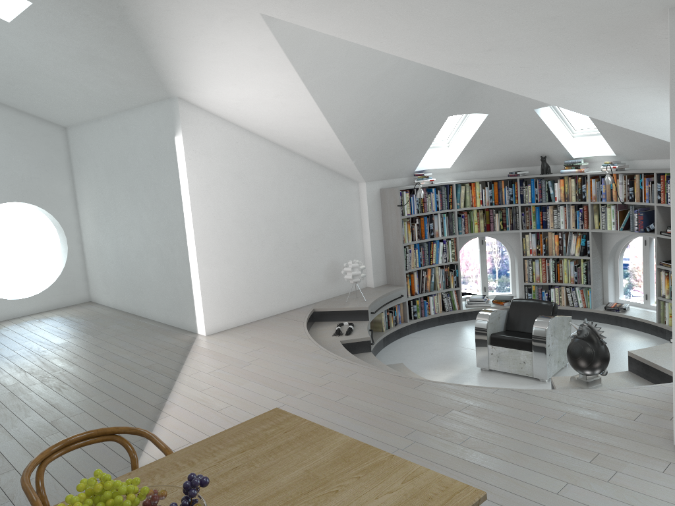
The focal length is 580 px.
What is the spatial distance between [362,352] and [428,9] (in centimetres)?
400

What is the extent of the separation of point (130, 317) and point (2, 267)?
5.64 metres

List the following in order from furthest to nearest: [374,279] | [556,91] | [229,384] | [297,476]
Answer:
[374,279], [229,384], [556,91], [297,476]

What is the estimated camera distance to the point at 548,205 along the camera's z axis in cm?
828

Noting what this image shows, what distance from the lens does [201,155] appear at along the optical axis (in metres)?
6.38

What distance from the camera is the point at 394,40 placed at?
4.04m

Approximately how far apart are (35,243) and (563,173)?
1269 cm

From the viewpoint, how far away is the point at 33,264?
13659 mm

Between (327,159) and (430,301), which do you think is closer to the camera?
(327,159)

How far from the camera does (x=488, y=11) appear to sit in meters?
3.47

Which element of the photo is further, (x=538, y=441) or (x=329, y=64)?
(x=329, y=64)

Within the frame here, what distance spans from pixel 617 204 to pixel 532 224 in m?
1.17

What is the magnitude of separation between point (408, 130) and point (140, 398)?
426 cm

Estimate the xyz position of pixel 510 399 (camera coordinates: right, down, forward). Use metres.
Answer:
(1.24, 1.18, 4.20)

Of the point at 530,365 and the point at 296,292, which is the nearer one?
the point at 530,365

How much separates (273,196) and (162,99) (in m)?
1.67

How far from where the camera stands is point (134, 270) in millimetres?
7590

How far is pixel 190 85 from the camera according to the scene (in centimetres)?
575

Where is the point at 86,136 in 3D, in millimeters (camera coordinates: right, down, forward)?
(-3485, -1370, 8098)

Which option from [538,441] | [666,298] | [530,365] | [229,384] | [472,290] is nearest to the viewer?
[538,441]

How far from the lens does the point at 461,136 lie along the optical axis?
26.6ft

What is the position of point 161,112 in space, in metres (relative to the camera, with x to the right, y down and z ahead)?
(-1.94, -1.35, 6.45)

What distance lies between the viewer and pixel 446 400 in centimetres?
428
